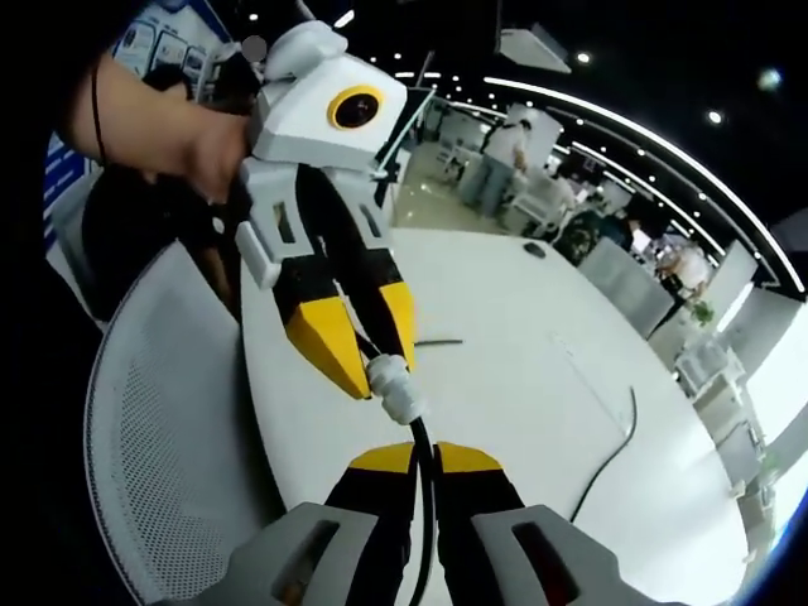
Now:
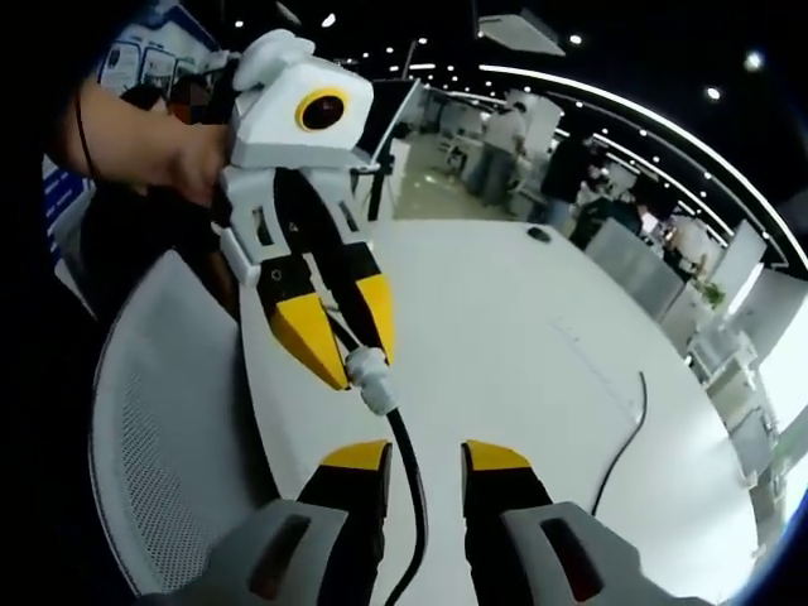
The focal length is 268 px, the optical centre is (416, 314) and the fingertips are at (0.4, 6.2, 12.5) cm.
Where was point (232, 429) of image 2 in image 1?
[233, 434]
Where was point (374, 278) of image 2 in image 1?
[396, 285]
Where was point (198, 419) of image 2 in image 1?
[199, 422]
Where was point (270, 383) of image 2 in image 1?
[271, 388]
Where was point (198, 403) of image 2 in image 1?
[199, 405]
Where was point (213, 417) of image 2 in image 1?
[215, 420]
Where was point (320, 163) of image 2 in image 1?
[344, 163]
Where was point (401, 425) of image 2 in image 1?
[423, 434]
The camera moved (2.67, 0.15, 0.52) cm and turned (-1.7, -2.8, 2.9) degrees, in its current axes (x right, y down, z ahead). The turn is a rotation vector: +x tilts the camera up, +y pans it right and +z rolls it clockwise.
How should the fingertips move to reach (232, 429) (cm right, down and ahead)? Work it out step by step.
Match in image 1: (233, 434)
Lens distortion: too large to triangulate
Depth ~ 23.6 cm
Right of the camera ~ -21.4 cm
Down from the camera ~ 13.4 cm
From the fingertips = (right, down, depth) - fingertips = (-21.4, 13.4, 23.6) - (0.4, 6.2, 12.5) = (-21.8, 7.2, 11.1) cm
Between the fingers? no
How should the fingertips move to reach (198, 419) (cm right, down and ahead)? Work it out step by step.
Match in image 1: (199, 422)
Lens distortion: too large to triangulate
Depth ~ 19.6 cm
Right of the camera ~ -23.0 cm
Down from the camera ~ 11.1 cm
From the fingertips = (right, down, depth) - fingertips = (-23.0, 11.1, 19.6) - (0.4, 6.2, 12.5) = (-23.4, 4.9, 7.1) cm
Between the fingers? no
